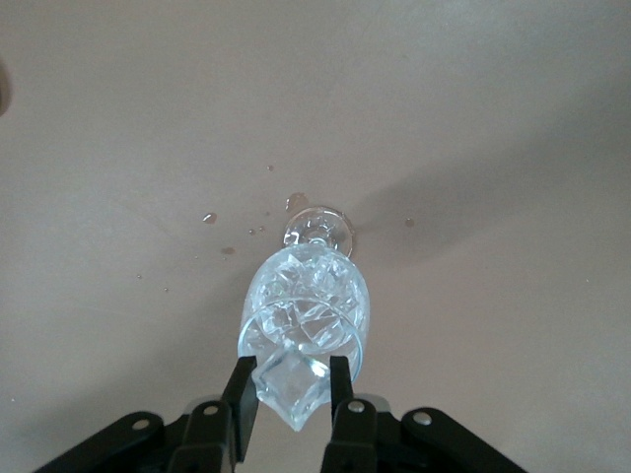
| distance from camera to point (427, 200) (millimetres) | 358 |
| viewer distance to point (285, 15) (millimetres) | 320 |
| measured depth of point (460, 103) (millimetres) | 332 |
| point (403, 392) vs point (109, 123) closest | point (109, 123) |
